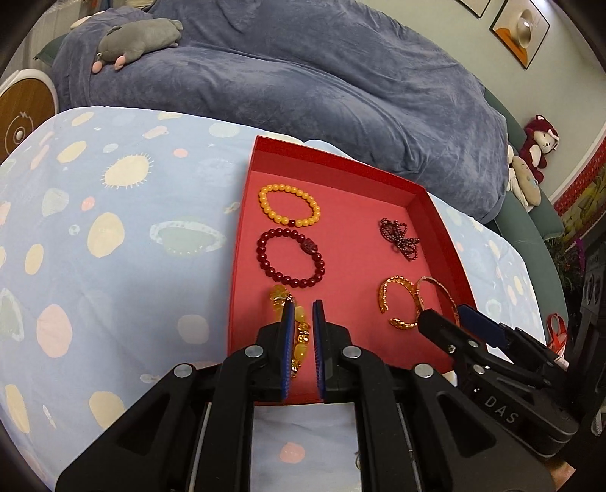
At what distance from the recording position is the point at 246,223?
8.53 inches

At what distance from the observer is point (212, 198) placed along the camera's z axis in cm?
22.2

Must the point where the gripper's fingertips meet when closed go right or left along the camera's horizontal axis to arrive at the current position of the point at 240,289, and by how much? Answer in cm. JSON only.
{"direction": "left", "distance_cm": 5.0}

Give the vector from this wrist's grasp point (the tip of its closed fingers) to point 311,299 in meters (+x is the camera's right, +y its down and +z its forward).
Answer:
(0.008, 0.011, 0.066)

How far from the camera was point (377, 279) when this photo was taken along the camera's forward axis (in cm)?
23.4

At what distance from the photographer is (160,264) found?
0.167 meters

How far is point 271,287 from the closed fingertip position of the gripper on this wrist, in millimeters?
65

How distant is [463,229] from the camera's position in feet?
1.238

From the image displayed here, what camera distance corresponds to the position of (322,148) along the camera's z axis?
13.21 inches

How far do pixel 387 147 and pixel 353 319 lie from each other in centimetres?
71.4

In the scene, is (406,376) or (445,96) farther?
(445,96)

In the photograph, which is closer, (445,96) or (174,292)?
(174,292)

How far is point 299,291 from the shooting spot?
197 millimetres

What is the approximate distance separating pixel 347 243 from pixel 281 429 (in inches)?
7.48

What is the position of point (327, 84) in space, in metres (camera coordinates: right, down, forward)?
(0.087, -0.593, 0.708)

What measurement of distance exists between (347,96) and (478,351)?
0.854 metres

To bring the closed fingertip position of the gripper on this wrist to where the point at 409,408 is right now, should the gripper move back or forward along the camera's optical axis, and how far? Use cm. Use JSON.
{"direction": "back", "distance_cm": 7.6}

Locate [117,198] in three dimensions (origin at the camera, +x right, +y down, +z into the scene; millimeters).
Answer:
(-192, -49, 181)

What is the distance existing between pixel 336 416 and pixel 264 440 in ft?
0.192

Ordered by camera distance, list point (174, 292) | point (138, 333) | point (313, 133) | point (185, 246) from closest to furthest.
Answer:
point (138, 333) → point (174, 292) → point (185, 246) → point (313, 133)

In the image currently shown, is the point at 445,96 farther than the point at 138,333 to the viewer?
Yes

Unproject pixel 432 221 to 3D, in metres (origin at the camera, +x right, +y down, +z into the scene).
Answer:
(0.172, -0.033, 0.275)

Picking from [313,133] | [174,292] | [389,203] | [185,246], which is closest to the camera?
[174,292]

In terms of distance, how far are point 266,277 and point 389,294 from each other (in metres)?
0.128

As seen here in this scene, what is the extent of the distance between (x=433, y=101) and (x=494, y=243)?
2.907 ft

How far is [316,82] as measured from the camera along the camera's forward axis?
0.694 metres

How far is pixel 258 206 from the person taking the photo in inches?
9.23
